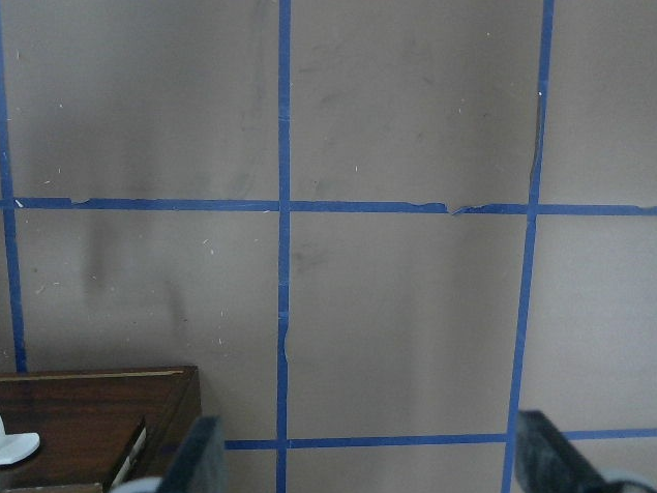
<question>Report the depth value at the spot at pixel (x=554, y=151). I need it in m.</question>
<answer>0.453m</answer>
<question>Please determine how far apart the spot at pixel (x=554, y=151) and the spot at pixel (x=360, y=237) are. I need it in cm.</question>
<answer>20.0cm</answer>
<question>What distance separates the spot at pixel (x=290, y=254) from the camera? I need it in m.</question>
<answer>0.451m</answer>
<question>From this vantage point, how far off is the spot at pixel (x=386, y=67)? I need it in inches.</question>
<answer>16.9in</answer>
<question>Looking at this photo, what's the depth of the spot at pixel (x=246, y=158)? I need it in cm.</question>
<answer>43.3cm</answer>
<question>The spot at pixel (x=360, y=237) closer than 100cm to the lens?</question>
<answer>yes</answer>
